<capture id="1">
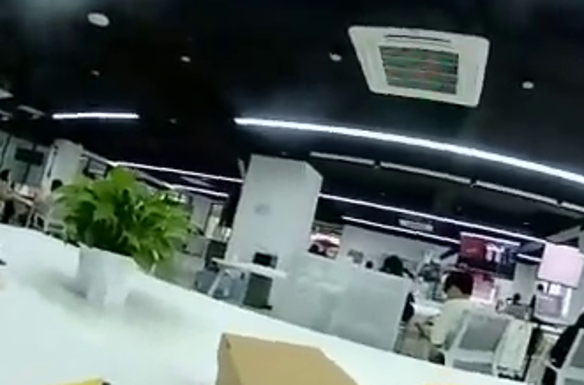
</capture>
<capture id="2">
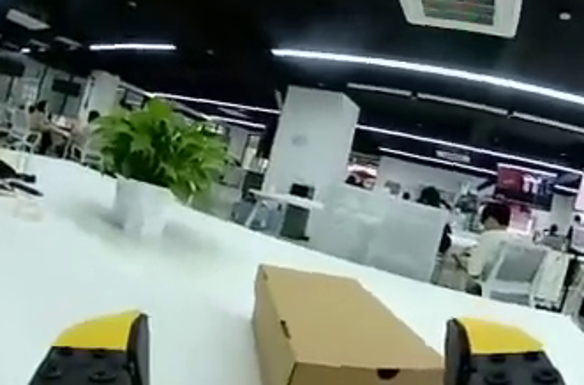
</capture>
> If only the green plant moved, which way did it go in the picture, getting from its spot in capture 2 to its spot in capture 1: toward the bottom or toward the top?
Toward the bottom
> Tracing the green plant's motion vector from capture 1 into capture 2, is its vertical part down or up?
Up
